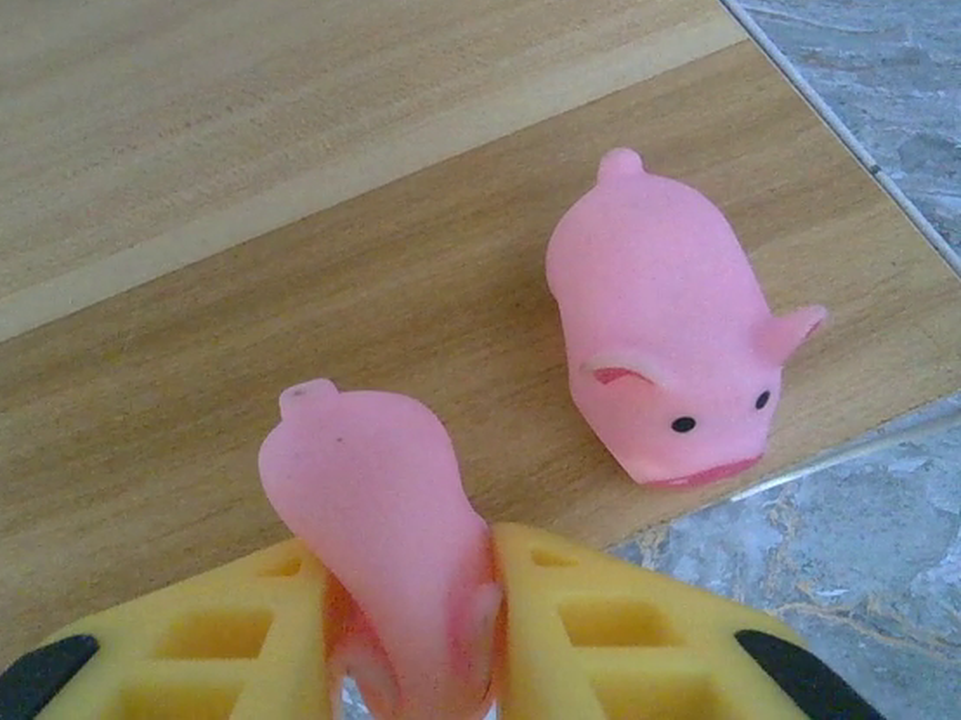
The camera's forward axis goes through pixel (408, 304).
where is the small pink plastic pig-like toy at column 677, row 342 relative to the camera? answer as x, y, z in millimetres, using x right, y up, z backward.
(36, -5, -91)
